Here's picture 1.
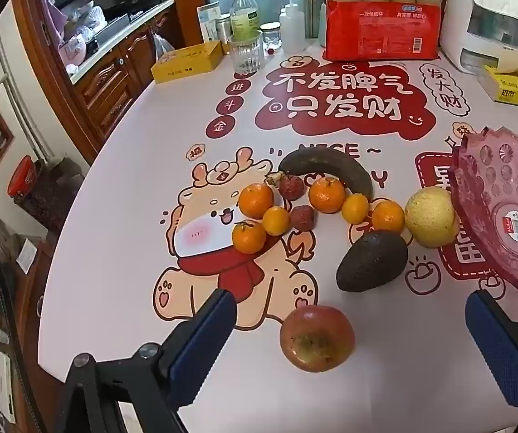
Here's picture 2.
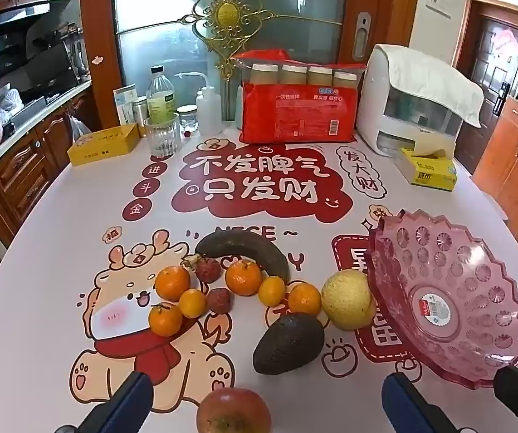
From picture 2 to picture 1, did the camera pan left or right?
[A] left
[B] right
A
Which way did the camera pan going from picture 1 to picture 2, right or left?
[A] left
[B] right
B
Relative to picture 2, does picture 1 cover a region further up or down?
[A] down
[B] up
A
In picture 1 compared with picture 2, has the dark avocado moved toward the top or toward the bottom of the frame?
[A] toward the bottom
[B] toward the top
B
